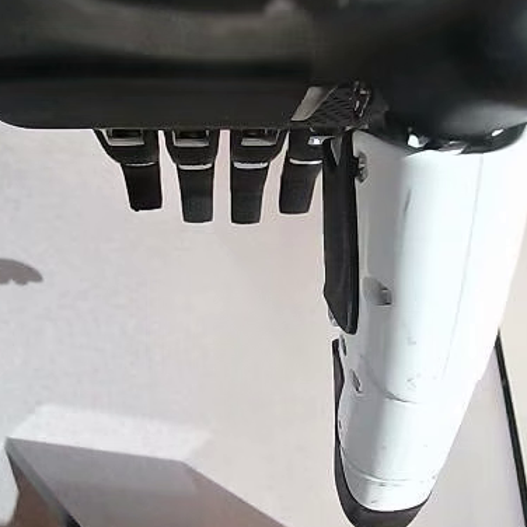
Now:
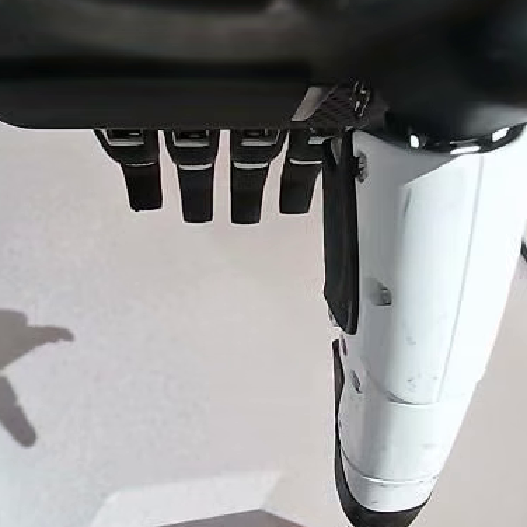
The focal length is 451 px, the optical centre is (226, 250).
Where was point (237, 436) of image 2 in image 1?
[179, 389]
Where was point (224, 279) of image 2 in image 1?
[209, 240]
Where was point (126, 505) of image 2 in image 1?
[57, 419]
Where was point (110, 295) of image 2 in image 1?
[95, 219]
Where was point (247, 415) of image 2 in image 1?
[194, 372]
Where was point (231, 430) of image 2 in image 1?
[176, 382]
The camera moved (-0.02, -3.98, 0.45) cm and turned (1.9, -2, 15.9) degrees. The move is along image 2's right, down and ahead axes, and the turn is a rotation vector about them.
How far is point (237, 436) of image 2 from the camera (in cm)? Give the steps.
Same point in image 1: (179, 389)
Lens distortion: small
Corrected for the turn = (179, 389) rotated by (-1.9, 2, -15.9) degrees = (237, 411)
Shift in y = 411 - 436 = -25 px
Pixels from centre = 411 - 250 = 161 px
Depth = (focal length * move down - pixels from centre * move ahead) / shift = (451 * (-3.98) - 161 * 0.45) / (-25) = (-1794.98 - 72.45) / (-25) = -1867.43 / (-25) = 74.7 cm
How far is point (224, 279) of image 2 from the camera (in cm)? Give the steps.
Same point in image 1: (209, 240)
Lens distortion: small
Corrected for the turn = (209, 240) rotated by (-1.9, 2, -15.9) degrees = (225, 258)
Shift in y = 258 - 279 = -21 px
Pixels from centre = 258 - 250 = 8 px
Depth = (focal length * move down - pixels from centre * move ahead) / shift = (451 * (-3.98) - 8 * 0.45) / (-21) = (-1794.98 - 3.6) / (-21) = -1798.58 / (-21) = 85.6 cm
